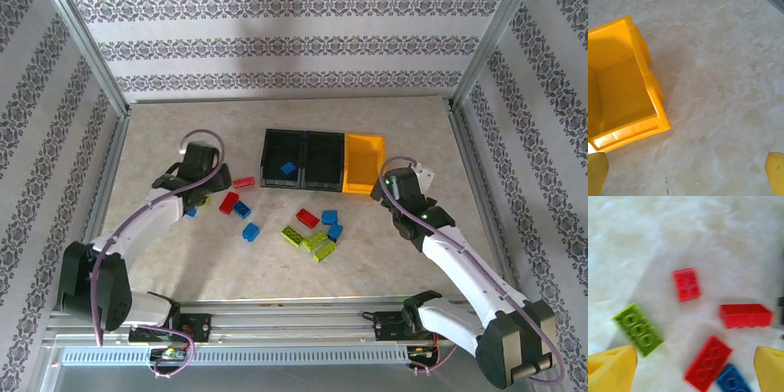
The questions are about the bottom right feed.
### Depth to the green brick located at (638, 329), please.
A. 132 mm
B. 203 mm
B

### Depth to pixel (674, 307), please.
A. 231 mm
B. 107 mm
A

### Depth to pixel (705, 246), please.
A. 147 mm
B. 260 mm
B

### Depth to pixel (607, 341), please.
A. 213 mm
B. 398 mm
A

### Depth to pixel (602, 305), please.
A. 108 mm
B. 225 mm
B

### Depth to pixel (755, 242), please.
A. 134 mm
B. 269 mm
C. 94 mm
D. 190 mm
B

